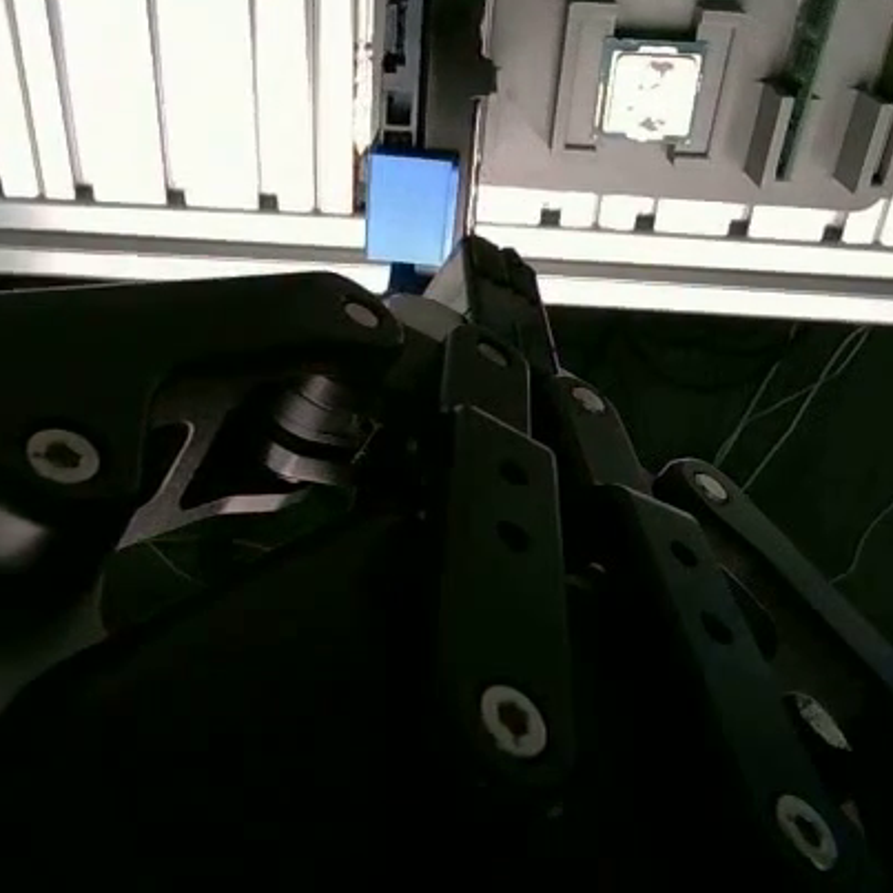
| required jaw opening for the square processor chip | 35 mm |
